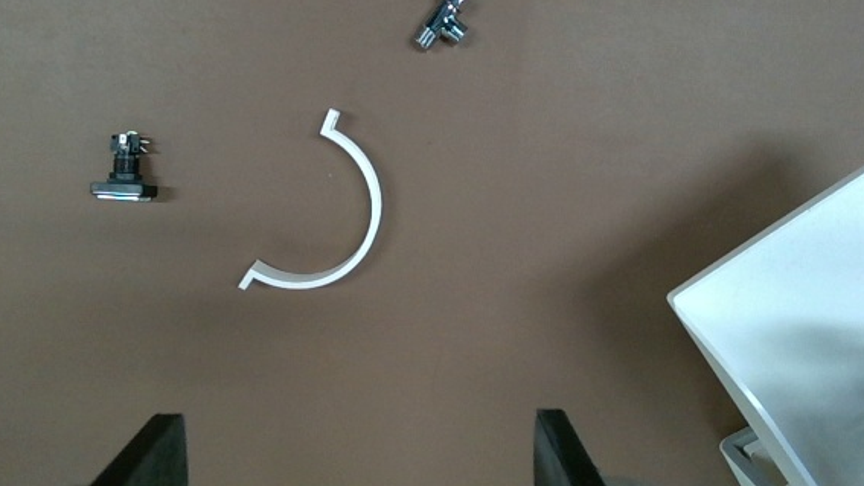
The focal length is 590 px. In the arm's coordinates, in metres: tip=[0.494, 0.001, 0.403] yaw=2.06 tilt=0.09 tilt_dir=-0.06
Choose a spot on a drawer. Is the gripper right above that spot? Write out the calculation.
Drawer: pixel (808, 302)
Going straight down, the gripper lands at: (409, 197)
Gap right in the image ≈ 0.288 m
Gap up in the image ≈ -0.056 m
Image right, in the arm's axes = (cos(yaw), sin(yaw)) = (cos(2.06), sin(2.06)) = (-0.470, 0.883)
Image up, in the arm's axes = (-sin(yaw), cos(yaw)) = (-0.883, -0.470)
Move = gap right × image right + gap up × image up = 0.288 × (-0.470, 0.883) + (-0.056) × (-0.883, -0.470) = (-0.086, 0.281) m
Goal = tip + move = (0.494, 0.001) + (-0.086, 0.281) = (0.408, 0.282) m
Length of the move = √((-0.086)² + 0.281²) = 0.294 m
Lined up (within 0.02 m)? 0.294 ≥ 0.02, so no
